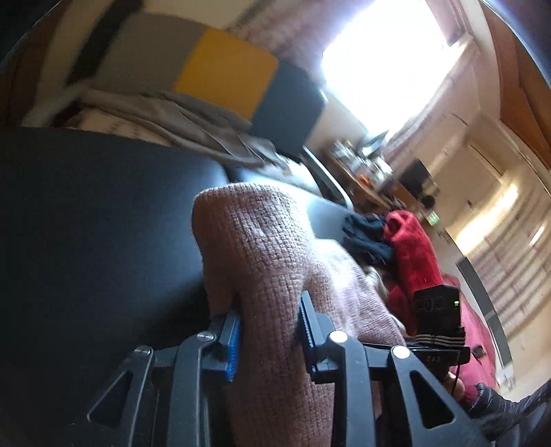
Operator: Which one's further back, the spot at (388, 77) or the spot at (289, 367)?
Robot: The spot at (388, 77)
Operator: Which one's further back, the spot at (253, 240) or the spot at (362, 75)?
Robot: The spot at (362, 75)
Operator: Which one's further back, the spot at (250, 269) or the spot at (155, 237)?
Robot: The spot at (155, 237)
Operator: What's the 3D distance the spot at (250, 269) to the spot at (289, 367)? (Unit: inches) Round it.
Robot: 2 inches
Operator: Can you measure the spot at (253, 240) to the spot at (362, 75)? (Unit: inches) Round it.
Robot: 63 inches
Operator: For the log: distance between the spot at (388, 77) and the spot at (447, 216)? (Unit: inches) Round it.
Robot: 87 inches
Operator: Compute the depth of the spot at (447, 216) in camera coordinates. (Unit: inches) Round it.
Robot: 87 inches
